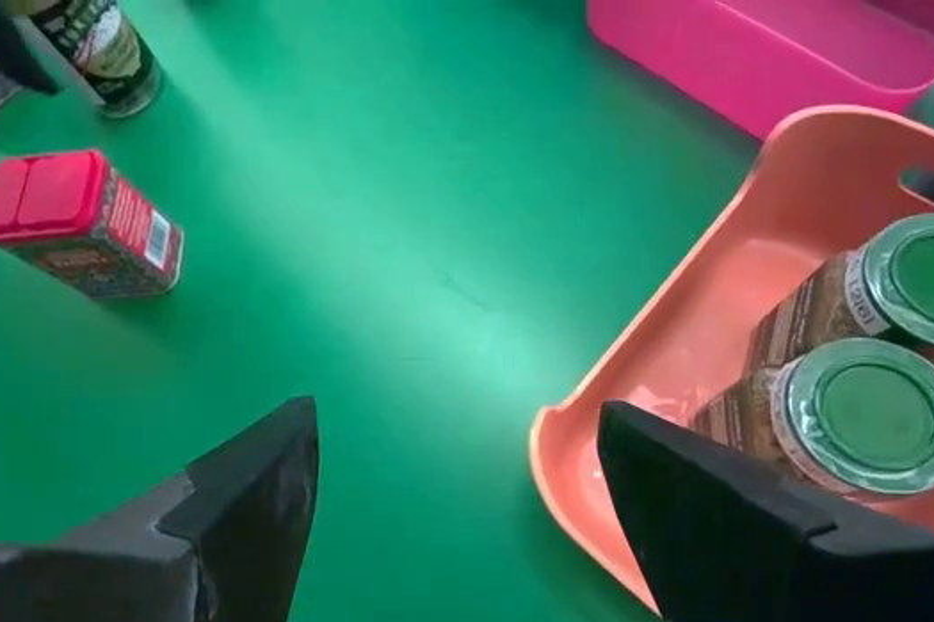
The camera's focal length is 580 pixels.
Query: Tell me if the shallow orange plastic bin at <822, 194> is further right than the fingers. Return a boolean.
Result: true
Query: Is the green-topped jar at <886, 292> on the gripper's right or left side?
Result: right
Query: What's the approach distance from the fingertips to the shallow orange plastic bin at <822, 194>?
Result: about 0.17 m
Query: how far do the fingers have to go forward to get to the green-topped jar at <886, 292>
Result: about 0.07 m
